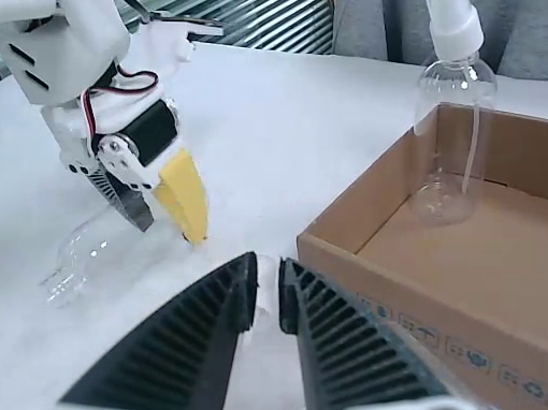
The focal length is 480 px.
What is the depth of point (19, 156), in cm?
43.8
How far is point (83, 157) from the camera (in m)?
0.252
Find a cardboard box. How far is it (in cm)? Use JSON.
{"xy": [510, 291], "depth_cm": 26.2}
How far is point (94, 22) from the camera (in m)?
0.221
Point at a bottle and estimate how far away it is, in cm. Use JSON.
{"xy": [451, 135], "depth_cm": 28.4}
